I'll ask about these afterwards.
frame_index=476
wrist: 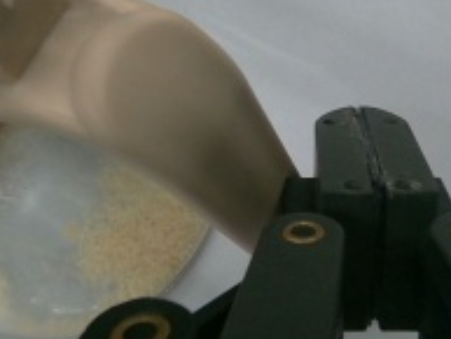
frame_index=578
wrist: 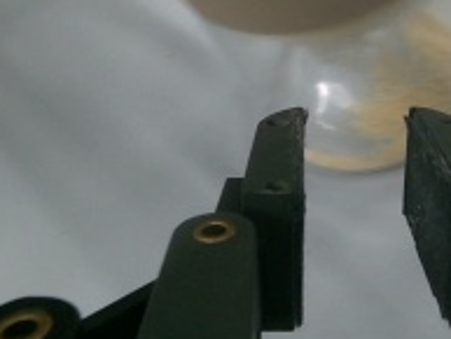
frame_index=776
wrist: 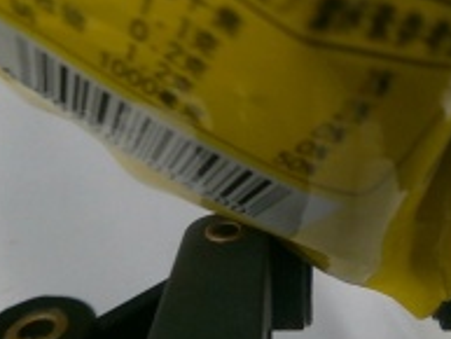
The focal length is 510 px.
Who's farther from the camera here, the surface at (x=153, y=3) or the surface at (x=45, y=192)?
surface at (x=45, y=192)
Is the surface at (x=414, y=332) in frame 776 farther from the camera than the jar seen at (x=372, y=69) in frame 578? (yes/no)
no
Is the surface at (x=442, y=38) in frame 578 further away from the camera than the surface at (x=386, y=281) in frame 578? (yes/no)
yes
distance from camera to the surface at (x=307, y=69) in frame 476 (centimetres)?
15.3
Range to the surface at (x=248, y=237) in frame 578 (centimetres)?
7.1
